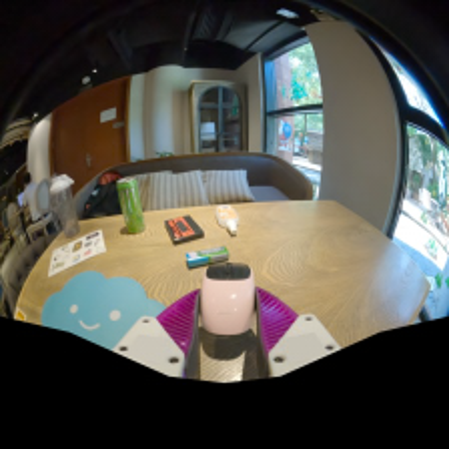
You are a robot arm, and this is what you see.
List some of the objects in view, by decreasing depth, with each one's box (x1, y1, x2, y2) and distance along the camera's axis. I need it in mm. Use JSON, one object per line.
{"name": "arched glass cabinet", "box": [190, 80, 247, 152], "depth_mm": 2190}
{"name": "gray sofa", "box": [74, 152, 313, 218], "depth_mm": 1486}
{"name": "striped pillow", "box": [134, 172, 156, 210], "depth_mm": 1284}
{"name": "striped pillow", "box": [204, 170, 255, 204], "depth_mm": 1250}
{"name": "striped pillow", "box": [150, 170, 208, 210], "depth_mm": 1186}
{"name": "black red backpack", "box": [82, 170, 122, 218], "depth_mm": 1110}
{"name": "white orange bottle", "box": [216, 204, 239, 235], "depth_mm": 495}
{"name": "black red cassette tape", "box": [164, 214, 204, 245], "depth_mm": 442}
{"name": "green can", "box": [116, 176, 144, 235], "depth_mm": 397}
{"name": "green blue small box", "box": [186, 247, 229, 269], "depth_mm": 346}

